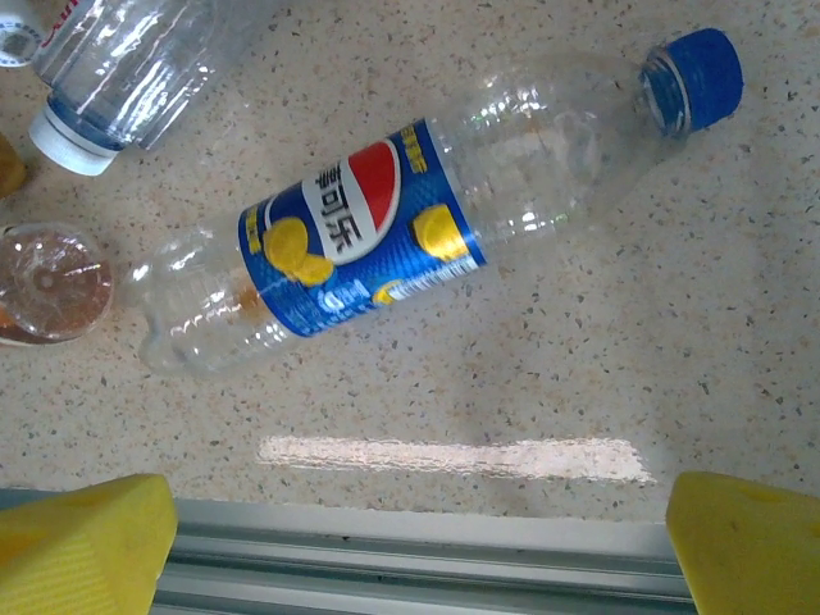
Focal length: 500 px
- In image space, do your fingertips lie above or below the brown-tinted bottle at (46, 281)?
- Below.
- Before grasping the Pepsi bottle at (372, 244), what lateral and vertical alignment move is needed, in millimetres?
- 15 millimeters to the left, 18 millimeters up.
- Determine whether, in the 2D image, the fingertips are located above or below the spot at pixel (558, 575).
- Above.
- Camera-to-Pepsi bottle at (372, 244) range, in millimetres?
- 170 millimeters.
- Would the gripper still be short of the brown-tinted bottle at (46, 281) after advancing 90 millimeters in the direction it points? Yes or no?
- Yes.
